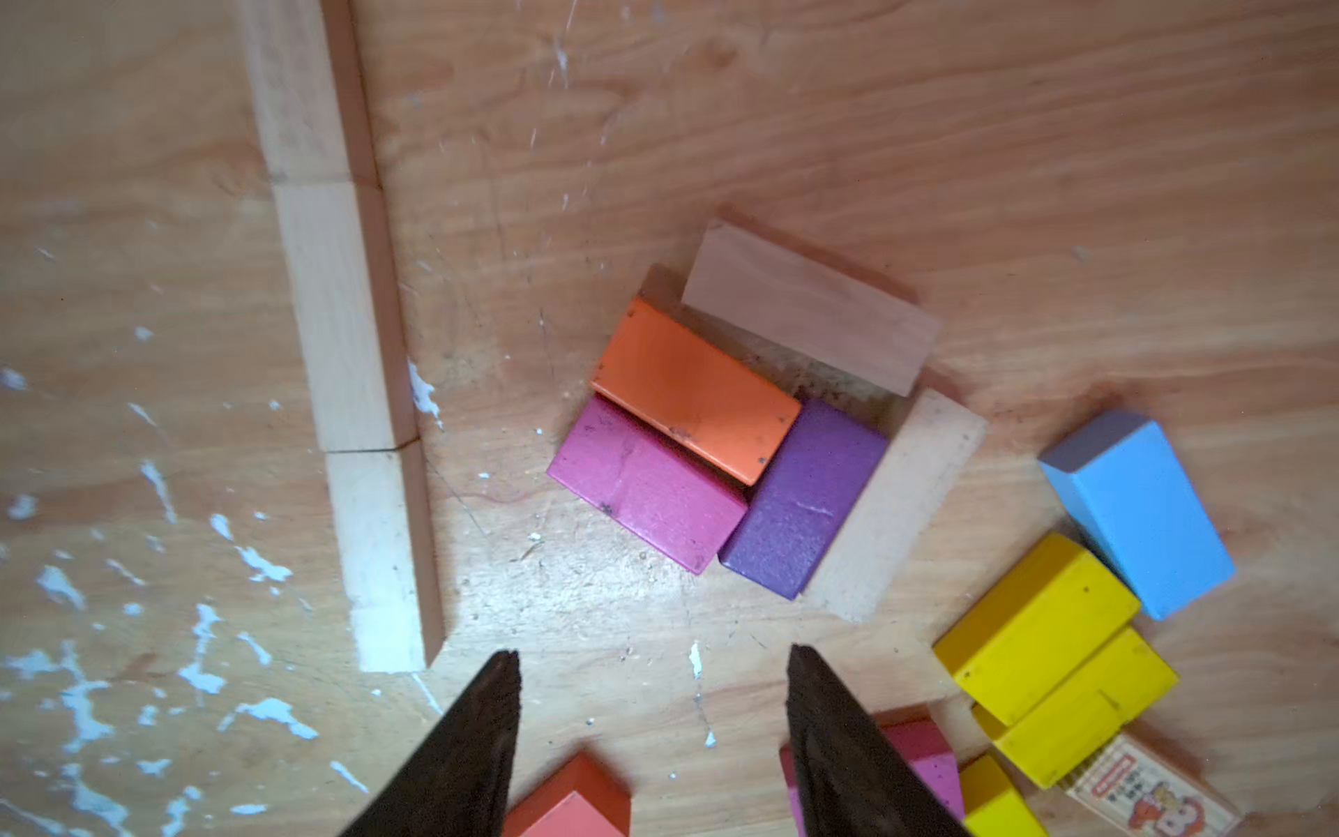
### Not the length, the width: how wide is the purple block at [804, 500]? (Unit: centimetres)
3.1 centimetres

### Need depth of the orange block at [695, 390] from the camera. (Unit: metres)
0.145 metres

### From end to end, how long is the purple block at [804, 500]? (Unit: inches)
2.4 inches

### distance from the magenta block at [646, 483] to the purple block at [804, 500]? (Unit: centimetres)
5.1 centimetres

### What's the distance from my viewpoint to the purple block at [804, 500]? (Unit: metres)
0.152 metres

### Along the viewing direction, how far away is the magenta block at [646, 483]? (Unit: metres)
0.151 metres

